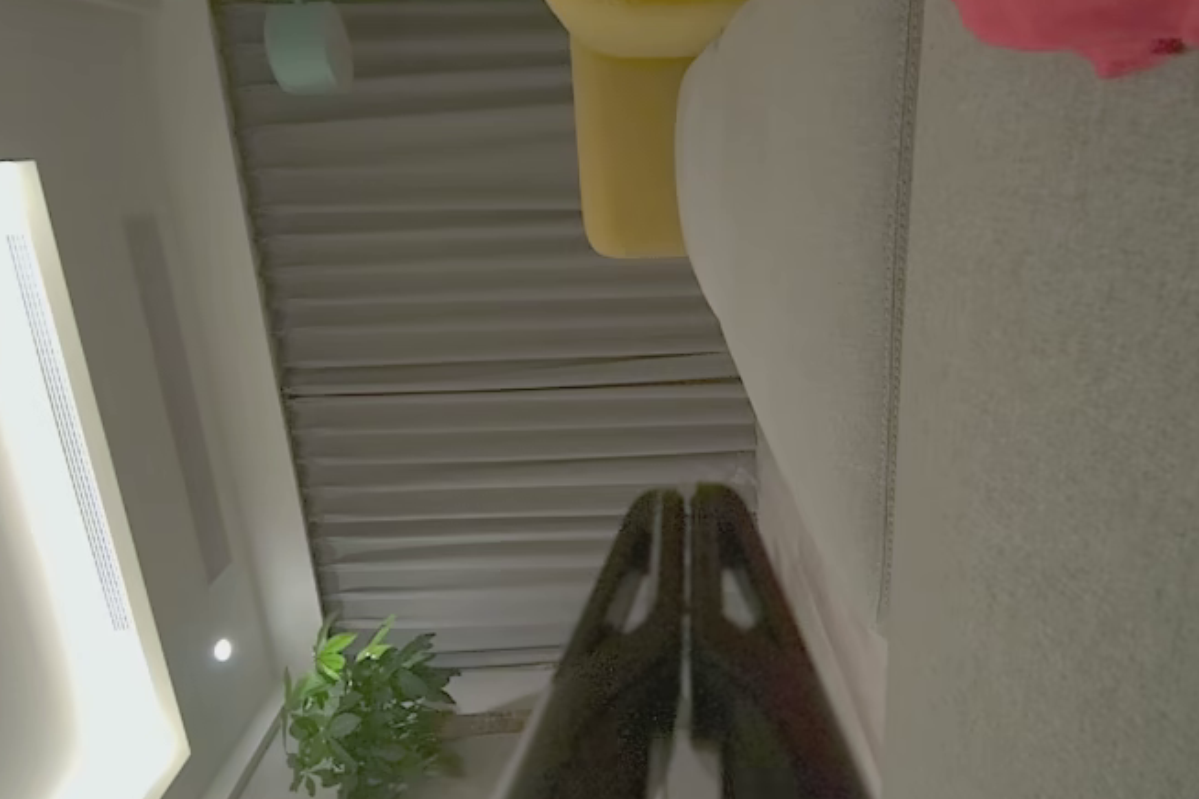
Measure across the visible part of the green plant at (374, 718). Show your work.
Real size ≈ 66.8 cm
Edges: (298, 791), (432, 663)
Size in the image = √((432 − 298)² + (791 − 663)²) = 185 px
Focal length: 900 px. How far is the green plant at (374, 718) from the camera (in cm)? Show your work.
Distance = focal length × real size / size in the image = 900 × 66.8 / 185 = 325.0 cm
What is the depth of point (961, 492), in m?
0.311
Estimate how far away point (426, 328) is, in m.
3.726
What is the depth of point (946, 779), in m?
0.343
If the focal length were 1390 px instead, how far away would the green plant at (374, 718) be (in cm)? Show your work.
Distance = focal length × real size / size in the image = 1390 × 66.8 / 185 = 501.9 cm
